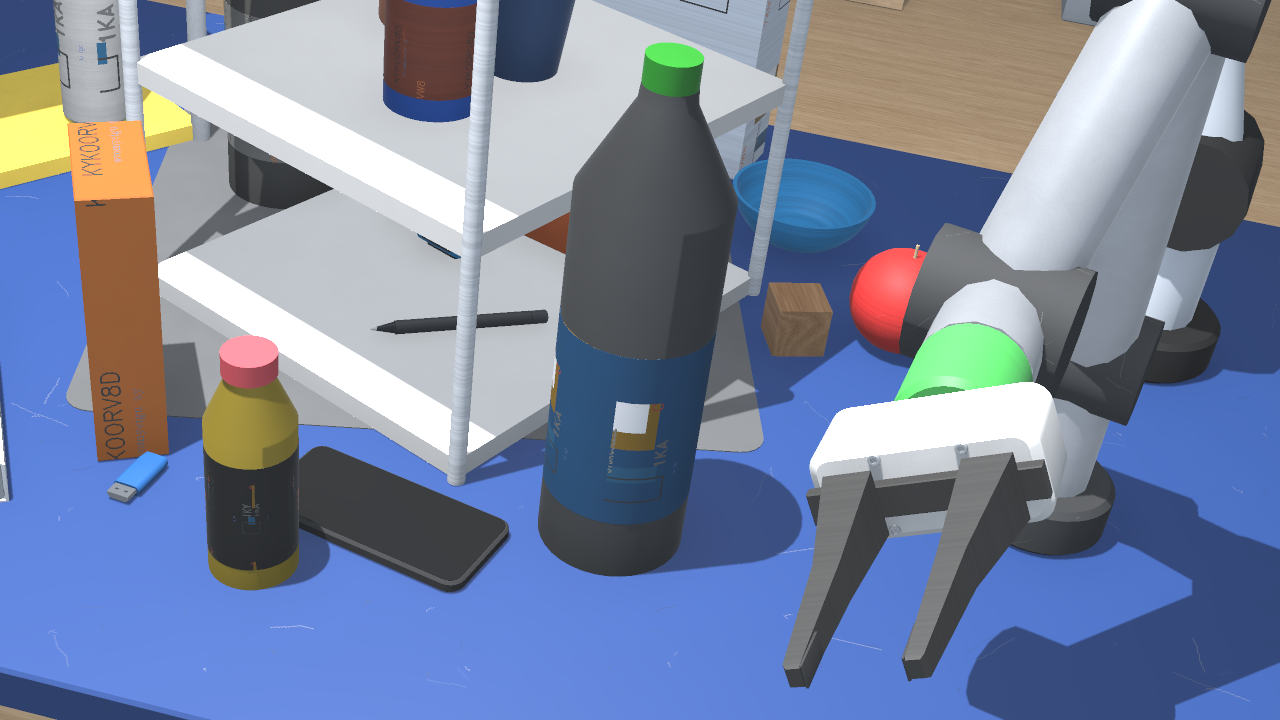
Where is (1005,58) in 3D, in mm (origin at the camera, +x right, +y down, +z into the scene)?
(853, -704, 3805)

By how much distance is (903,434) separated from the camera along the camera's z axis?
61.8 cm

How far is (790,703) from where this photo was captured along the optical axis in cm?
88.8

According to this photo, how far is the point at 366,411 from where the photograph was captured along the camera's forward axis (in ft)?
3.418

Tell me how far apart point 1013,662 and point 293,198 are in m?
0.650

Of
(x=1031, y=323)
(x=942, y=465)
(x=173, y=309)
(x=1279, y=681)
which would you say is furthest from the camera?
(x=173, y=309)

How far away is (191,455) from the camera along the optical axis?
1.002m

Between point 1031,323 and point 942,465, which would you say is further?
point 1031,323

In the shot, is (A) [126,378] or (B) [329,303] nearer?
(A) [126,378]

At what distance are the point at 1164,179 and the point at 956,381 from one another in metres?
0.244

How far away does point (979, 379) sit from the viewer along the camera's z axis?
646mm

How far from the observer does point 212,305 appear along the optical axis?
1.112m

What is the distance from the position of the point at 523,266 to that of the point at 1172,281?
470 millimetres

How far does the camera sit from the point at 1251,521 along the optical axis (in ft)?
3.518

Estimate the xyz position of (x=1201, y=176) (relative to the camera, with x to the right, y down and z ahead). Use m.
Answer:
(0.382, -0.125, 1.110)

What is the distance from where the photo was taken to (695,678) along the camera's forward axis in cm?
89.5

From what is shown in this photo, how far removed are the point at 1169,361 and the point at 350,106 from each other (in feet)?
1.998

